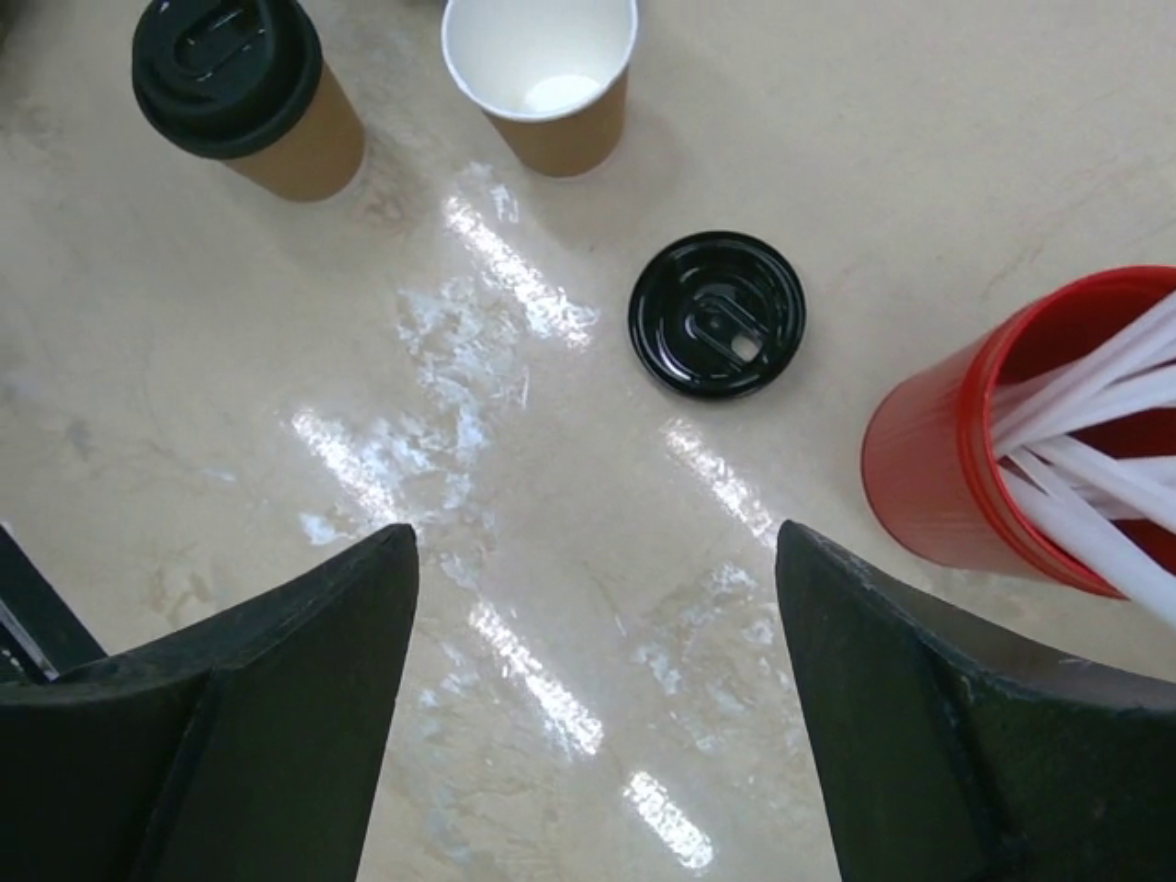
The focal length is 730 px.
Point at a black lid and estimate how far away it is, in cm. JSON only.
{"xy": [226, 72], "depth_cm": 31.6}
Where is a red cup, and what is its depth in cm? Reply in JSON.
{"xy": [938, 491], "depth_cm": 27.4}
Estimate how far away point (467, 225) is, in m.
0.41
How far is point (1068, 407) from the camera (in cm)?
26.6
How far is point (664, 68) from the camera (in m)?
0.41
